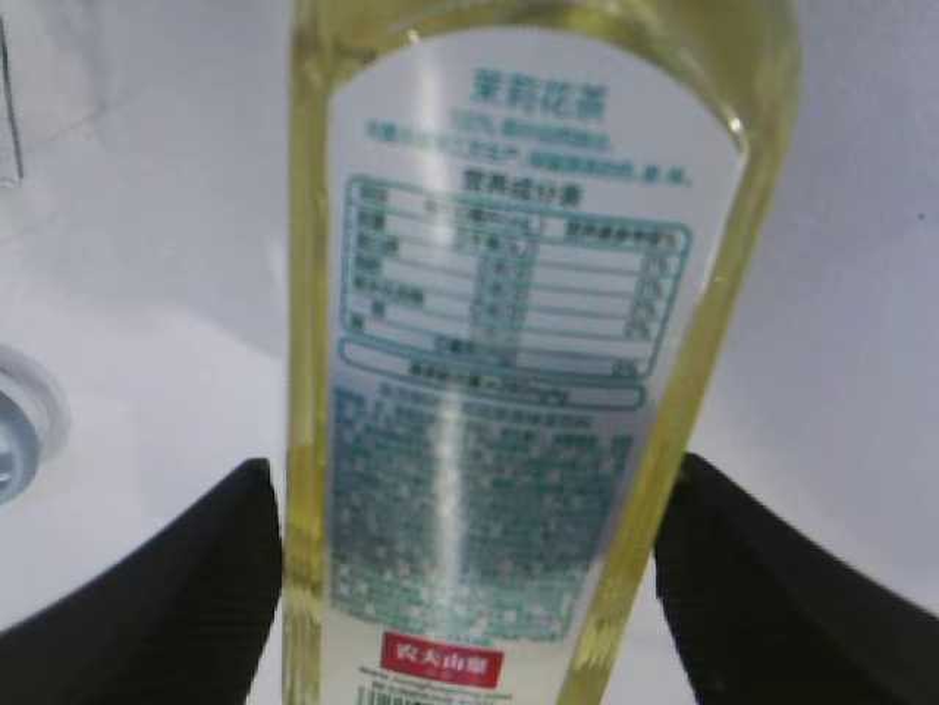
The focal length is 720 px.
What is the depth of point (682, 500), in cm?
10.8
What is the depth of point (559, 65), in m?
0.067
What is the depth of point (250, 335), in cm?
15.5
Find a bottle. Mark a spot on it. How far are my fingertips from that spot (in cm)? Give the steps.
Where the fingertips would meet: pixel (466, 476), depth ≈ 12.1 cm
Bottle: pixel (536, 179), depth ≈ 7.2 cm
Forward = object depth - fingertip depth = 7.2 - 12.1 = -4.9 cm
Right of the fingertips ≈ 0.7 cm
Down from the fingertips ≈ -4.0 cm
Straight-line distance = sqrt(forward^2 + right^2 + down^2) = sqrt((-4.9)^2 + 0.7^2 + (-4.0)^2) = 6.4 cm
